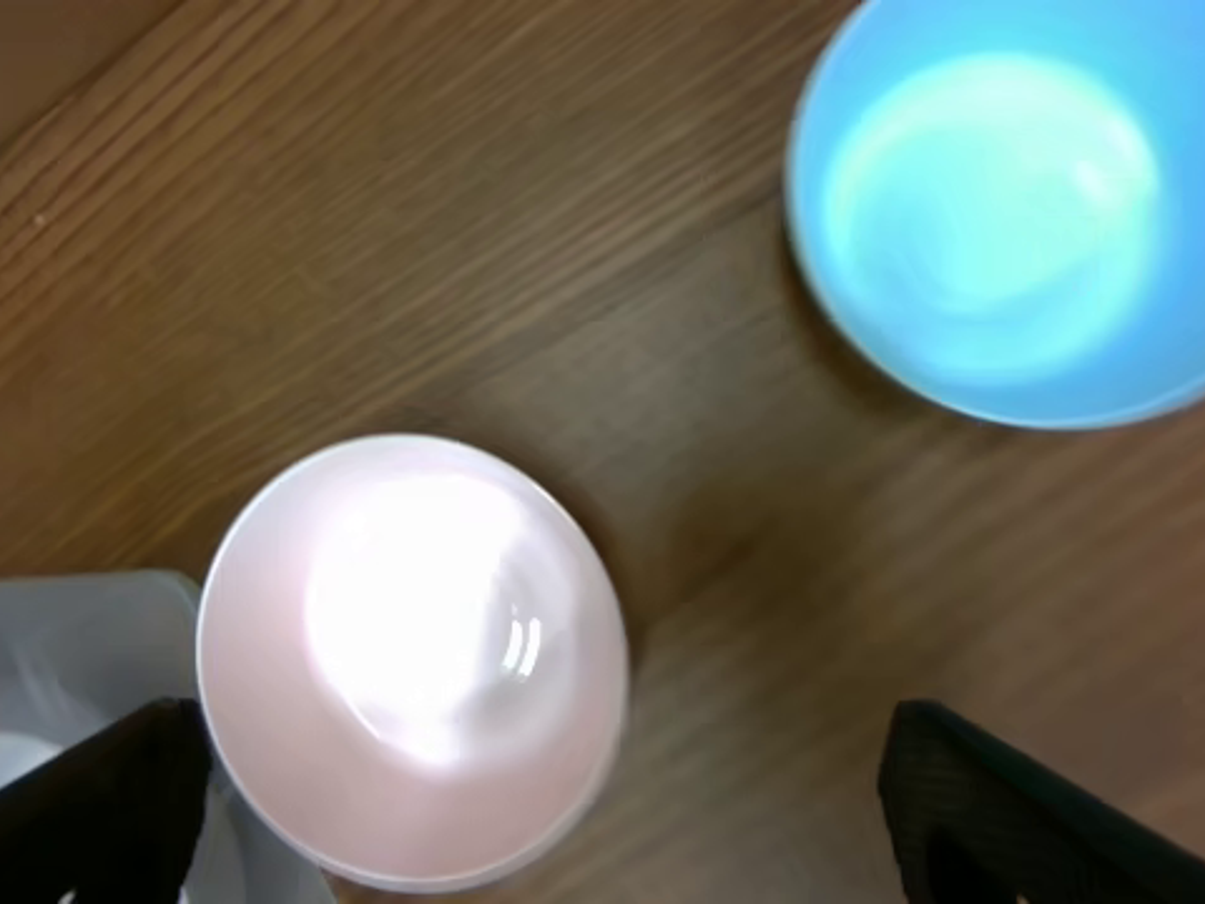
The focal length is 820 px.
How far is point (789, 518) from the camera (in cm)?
24.2
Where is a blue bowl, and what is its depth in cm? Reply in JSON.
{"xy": [1030, 202], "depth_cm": 22.9}
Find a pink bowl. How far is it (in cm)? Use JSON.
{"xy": [417, 659], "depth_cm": 25.6}
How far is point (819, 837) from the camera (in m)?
0.24
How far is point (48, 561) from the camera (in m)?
0.29
